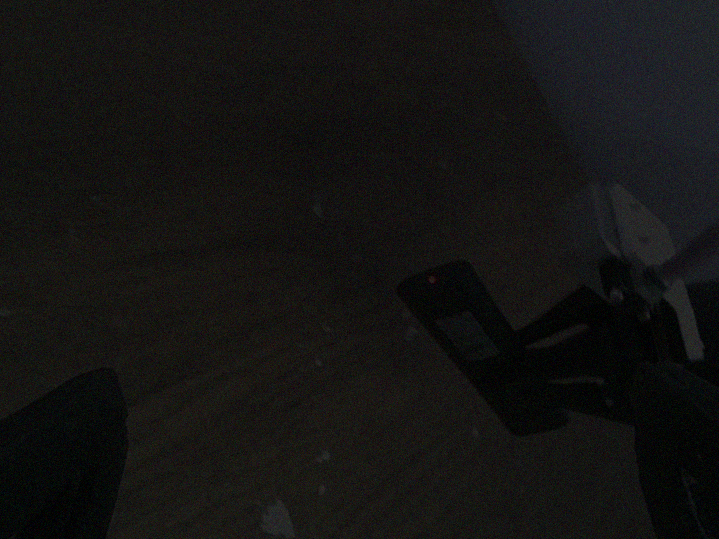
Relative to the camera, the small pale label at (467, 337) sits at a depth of 302 mm.
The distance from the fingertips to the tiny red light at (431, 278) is 188 mm.
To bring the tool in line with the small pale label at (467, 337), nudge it right.
